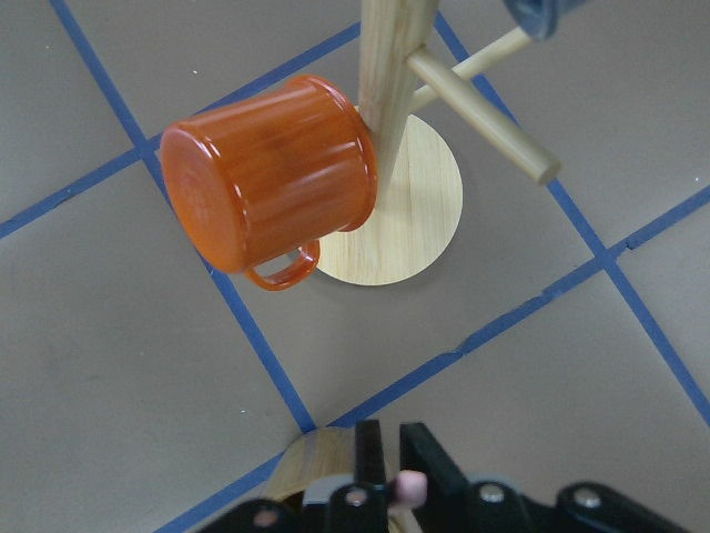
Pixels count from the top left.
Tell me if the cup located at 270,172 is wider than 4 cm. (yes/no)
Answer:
yes
